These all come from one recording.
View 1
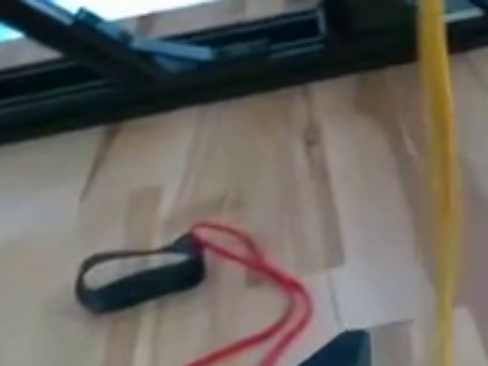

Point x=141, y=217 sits 383 mm from the camera.
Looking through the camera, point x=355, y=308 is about 284 mm away.
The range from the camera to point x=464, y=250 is 294 mm.
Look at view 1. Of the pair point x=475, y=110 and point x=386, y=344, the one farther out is point x=475, y=110.
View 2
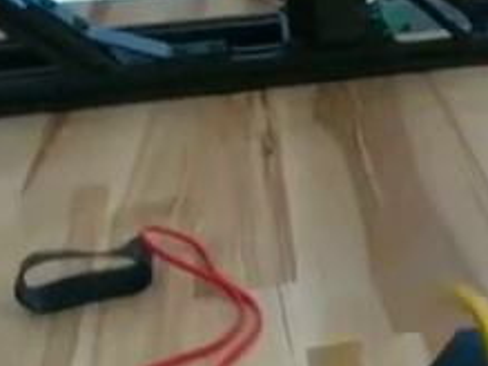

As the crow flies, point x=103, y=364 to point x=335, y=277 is 96 mm.
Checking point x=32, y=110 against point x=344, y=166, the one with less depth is point x=344, y=166.
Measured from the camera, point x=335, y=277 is 308 mm away.
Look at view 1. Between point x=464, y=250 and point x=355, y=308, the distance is 54 mm.
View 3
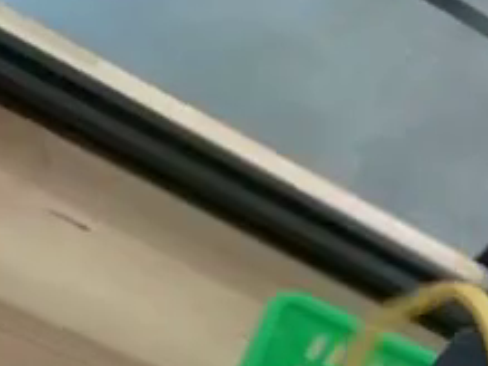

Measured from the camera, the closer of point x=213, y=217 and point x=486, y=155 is point x=213, y=217.
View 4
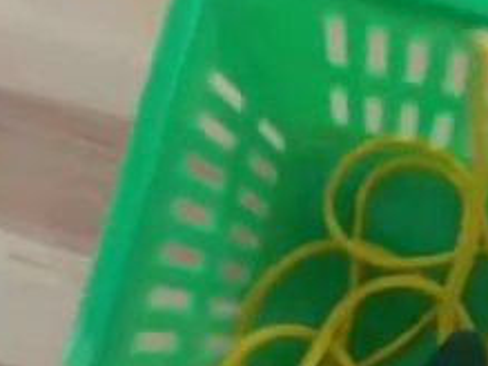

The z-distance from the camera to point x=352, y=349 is 148 mm.
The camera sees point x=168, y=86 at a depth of 109 mm.
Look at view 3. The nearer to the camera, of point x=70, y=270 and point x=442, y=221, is point x=70, y=270.
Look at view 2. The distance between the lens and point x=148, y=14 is 576 mm.
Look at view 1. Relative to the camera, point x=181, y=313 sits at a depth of 313 mm.
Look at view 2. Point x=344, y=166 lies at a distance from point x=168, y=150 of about 99 mm.
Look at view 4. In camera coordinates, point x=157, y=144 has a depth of 108 mm.
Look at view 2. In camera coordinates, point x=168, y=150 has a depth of 419 mm.
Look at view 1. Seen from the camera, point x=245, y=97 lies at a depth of 469 mm.
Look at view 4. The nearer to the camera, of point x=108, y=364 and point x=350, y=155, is point x=108, y=364.
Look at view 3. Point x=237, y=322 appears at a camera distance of 290 mm.
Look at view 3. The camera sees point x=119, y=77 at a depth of 330 mm.
